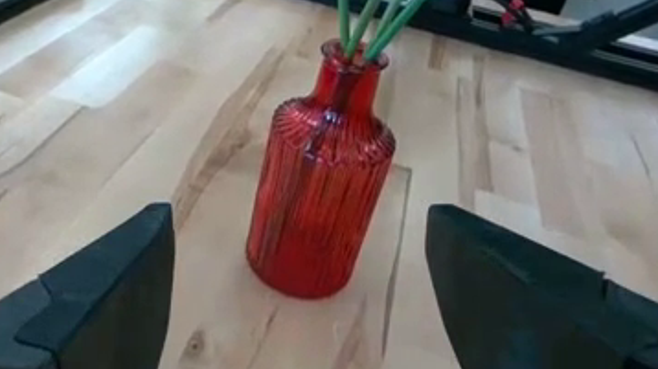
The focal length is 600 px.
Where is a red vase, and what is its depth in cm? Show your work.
Location: (331, 144)
Opposite edges: (267, 153), (379, 189)
Size in pixels = √((379 - 267)² + (189 - 153)²) = 118 px
Physical size ≈ 5.4 cm
Depth = focal length × physical size / size in pixels = 600 × 5.4 / 118 = 27.5 cm
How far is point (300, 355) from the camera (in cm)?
27.6
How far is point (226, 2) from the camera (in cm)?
63.6
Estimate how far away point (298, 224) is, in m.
0.280
